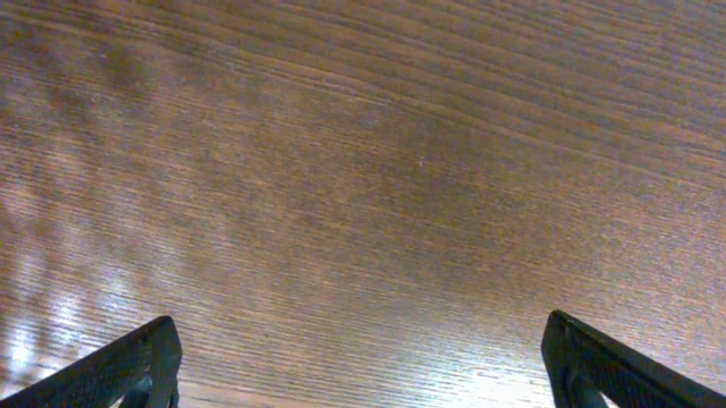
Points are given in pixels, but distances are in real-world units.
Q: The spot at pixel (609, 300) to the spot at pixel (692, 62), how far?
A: About 4.4 in
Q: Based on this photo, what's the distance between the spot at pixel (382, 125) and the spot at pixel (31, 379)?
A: About 7.8 in
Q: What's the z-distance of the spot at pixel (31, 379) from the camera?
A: About 6.6 in
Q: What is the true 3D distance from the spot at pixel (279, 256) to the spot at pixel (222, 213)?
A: About 1.2 in
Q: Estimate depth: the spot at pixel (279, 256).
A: About 6.5 in
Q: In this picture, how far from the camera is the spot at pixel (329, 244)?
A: About 6.5 in
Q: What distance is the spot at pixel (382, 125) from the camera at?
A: About 6.2 in
